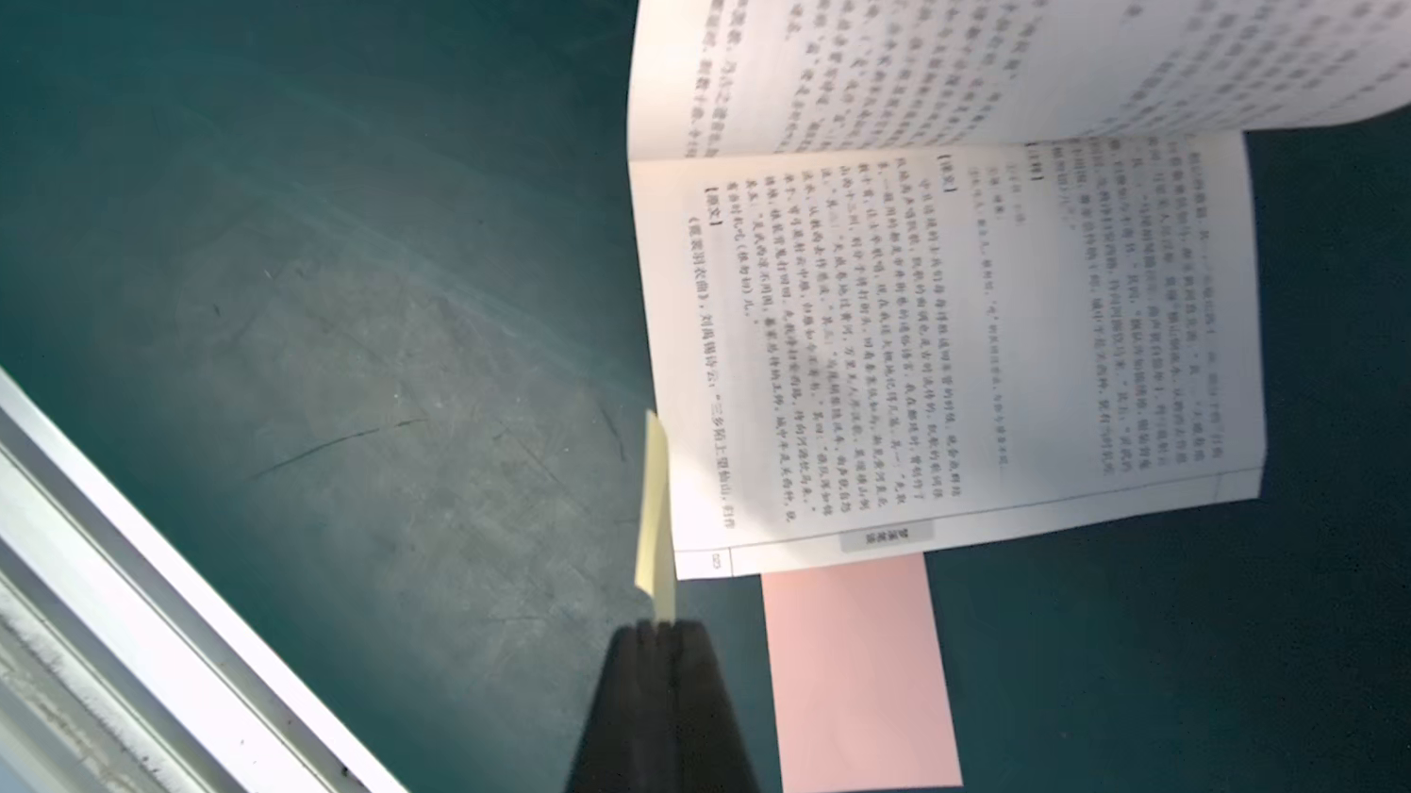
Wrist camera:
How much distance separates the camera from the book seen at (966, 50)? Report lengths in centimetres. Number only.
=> 15.4
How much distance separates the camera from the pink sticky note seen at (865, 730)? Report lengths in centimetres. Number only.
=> 21.3
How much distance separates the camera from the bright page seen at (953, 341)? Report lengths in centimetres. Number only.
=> 20.5
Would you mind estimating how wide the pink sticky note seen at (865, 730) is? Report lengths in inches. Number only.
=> 2.2
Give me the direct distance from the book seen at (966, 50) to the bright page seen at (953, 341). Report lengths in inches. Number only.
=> 3.5
